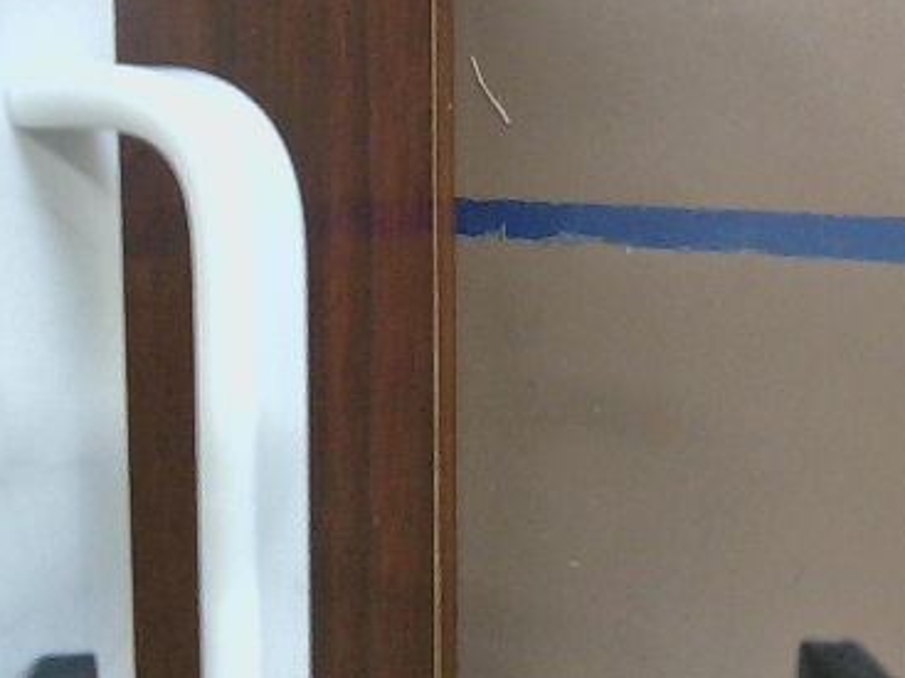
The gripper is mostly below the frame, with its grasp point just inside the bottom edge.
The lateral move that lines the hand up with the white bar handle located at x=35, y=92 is 5 cm to the left.
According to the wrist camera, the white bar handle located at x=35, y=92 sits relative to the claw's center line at 8 cm up.
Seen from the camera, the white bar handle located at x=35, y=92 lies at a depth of 12 cm.
